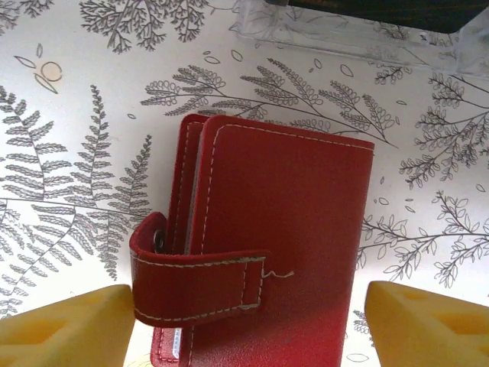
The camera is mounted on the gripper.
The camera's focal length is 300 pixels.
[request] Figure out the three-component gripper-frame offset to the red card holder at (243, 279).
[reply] Left: 0.2 centimeters / up: 1.1 centimeters / back: 0.4 centimeters
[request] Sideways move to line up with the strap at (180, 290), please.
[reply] Left: 1.8 centimeters
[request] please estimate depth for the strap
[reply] Roughly 7.5 centimeters
